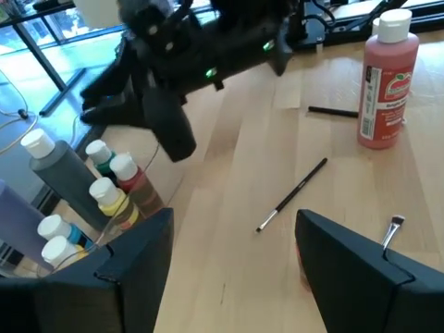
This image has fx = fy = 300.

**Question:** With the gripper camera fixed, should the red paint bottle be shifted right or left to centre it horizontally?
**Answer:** right

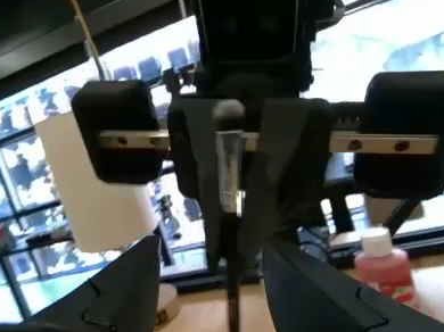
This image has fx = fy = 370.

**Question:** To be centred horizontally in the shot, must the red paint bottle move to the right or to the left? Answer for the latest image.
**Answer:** left

